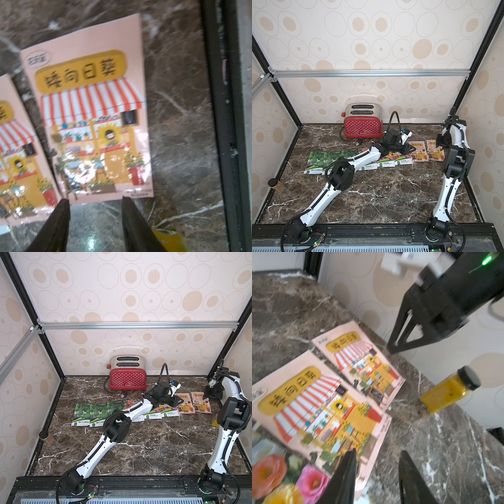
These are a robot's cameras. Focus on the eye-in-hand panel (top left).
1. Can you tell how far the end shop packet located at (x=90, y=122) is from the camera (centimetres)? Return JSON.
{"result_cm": 14.2}
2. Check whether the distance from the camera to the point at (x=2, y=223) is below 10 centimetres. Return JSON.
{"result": false}
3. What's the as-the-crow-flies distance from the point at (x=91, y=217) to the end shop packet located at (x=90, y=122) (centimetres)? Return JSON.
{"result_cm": 12.6}
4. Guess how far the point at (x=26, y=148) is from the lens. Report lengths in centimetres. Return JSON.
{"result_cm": 14.7}
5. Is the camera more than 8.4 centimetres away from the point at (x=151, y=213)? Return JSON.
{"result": true}
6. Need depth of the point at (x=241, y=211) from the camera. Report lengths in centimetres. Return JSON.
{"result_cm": 26.8}
